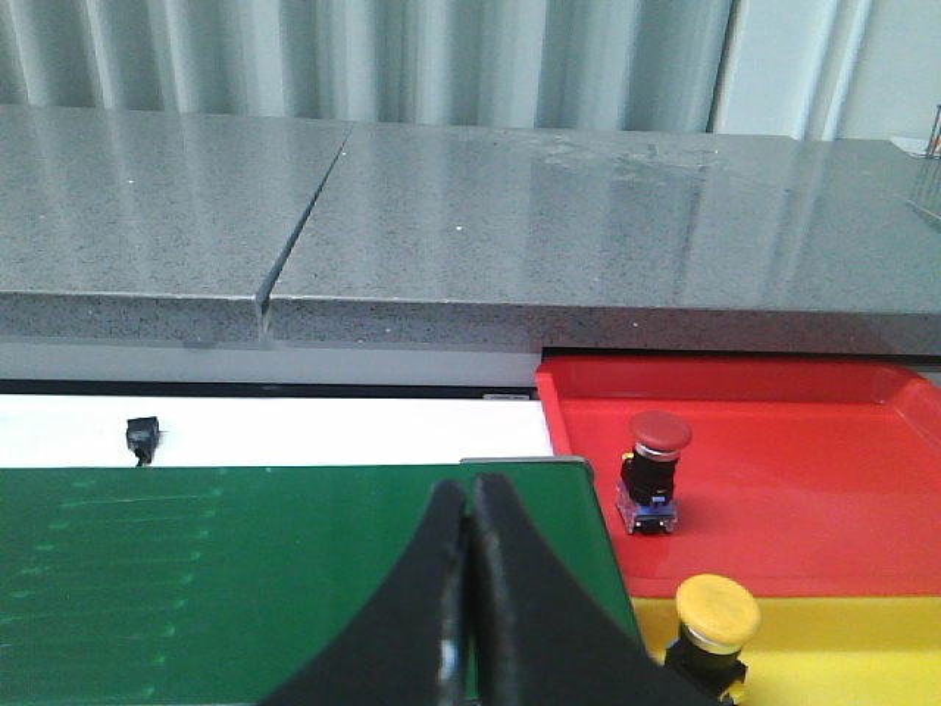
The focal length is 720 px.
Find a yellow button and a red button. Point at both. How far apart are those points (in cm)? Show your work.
Yellow button: pixel (716, 609), depth ≈ 33.3 cm
Red button: pixel (657, 430), depth ≈ 45.4 cm
Offset across the image ≈ 6.6 cm
Depth offset = 45.4 − 33.3 = 12.1 cm
Distance = √(offset across the image² + depth offset²) = √(6.6² + 12.1²) = 13.8 cm
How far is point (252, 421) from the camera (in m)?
0.571
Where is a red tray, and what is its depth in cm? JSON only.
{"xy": [809, 471], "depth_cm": 54.4}
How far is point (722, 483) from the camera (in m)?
0.529
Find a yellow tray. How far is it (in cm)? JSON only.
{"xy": [821, 650], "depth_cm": 40.3}
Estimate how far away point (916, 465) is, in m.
0.555
